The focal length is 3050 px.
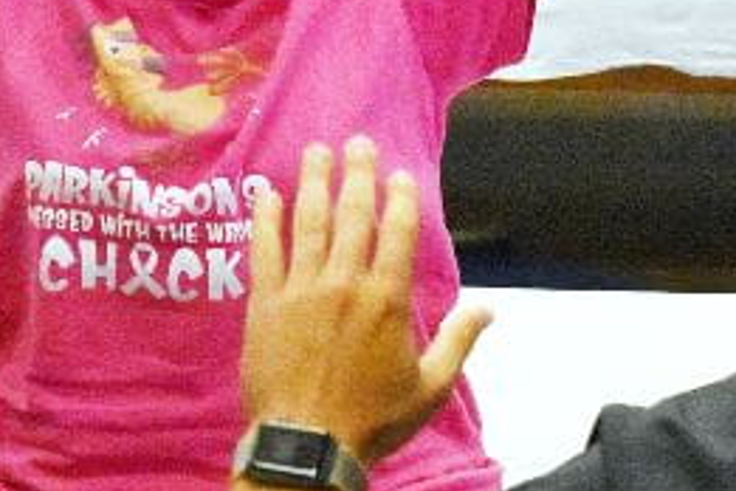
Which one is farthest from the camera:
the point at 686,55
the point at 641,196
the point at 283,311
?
the point at 641,196

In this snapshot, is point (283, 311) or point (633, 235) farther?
point (633, 235)

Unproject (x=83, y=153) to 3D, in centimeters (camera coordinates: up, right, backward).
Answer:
(7, -22, -232)

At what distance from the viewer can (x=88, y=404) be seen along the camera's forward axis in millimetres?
2302

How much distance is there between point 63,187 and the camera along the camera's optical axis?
230cm

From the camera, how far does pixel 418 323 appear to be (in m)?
2.33

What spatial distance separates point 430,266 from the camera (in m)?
2.34

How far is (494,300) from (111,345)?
3.07ft

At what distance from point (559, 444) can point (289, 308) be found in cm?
142

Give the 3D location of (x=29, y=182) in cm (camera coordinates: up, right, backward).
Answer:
(5, -26, -232)

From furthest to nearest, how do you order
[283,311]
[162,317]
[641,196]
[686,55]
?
[641,196], [686,55], [162,317], [283,311]

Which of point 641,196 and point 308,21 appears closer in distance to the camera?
point 308,21

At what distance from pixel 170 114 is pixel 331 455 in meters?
0.99

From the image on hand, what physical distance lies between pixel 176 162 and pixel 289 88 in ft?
0.34

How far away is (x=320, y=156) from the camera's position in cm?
140

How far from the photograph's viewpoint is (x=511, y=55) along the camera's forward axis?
244cm

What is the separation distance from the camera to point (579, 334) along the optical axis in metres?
3.07

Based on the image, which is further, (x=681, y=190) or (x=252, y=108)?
(x=681, y=190)

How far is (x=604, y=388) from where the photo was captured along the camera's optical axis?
2916mm

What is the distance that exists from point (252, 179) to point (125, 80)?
14 centimetres

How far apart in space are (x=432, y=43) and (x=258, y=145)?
19 centimetres

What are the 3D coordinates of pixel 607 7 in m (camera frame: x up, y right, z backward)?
(0.34, 0.34, -4.32)

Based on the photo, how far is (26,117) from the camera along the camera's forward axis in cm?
234
